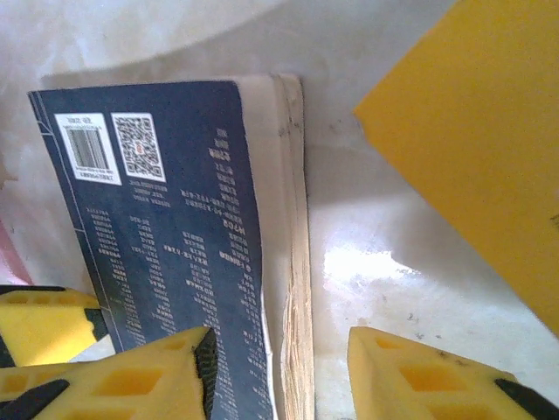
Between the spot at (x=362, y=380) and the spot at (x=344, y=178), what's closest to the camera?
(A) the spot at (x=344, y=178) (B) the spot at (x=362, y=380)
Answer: B
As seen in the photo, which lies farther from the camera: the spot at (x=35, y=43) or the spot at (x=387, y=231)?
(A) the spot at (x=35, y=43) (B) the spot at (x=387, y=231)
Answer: A
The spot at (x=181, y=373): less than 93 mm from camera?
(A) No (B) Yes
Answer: B
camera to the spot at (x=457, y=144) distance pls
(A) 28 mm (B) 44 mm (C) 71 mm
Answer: C
